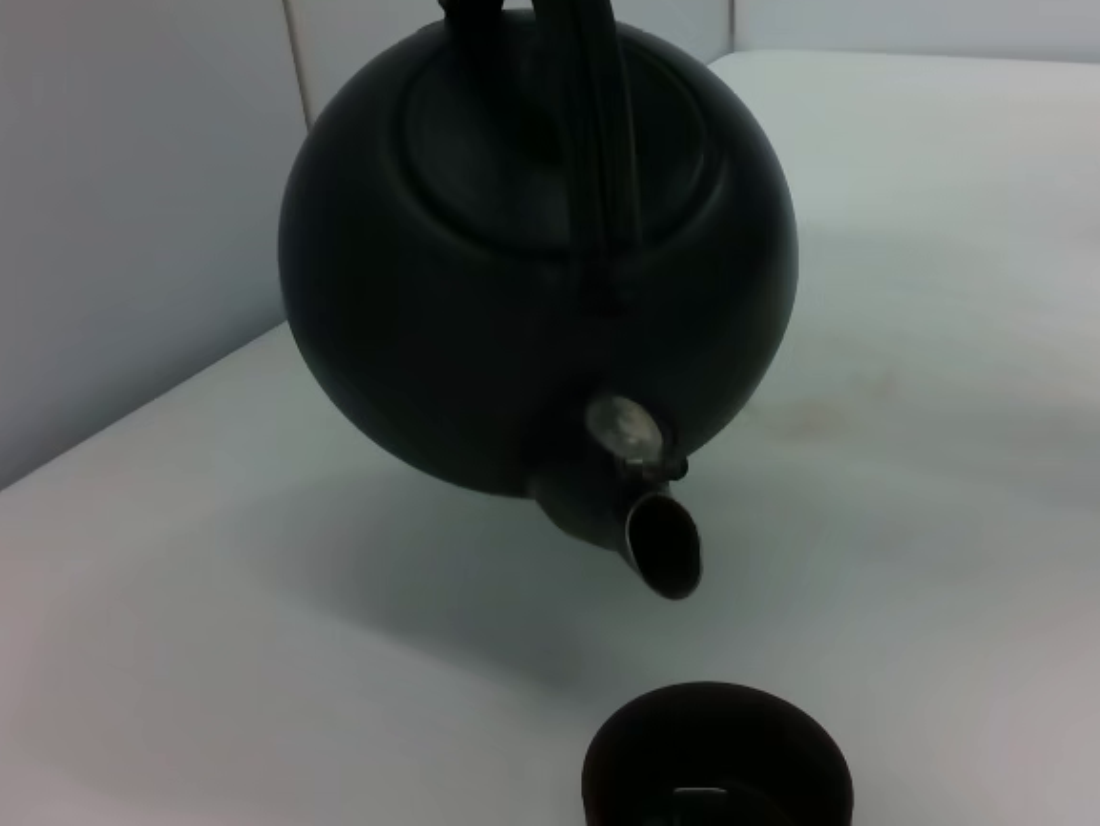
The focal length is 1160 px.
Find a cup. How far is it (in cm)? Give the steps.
Location: (717, 769)
Edge pixels: (586, 753), (841, 753)
Size in the image = 841 − 586 = 255 px
True size ≈ 5.0 cm
Distance from the camera = focal length × true size / size in the image = 1160 × 5.0 / 255 = 22.7 cm
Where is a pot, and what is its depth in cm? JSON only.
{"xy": [540, 273], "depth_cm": 22.6}
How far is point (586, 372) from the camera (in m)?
0.230
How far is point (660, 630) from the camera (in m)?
0.303
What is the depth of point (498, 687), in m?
0.292
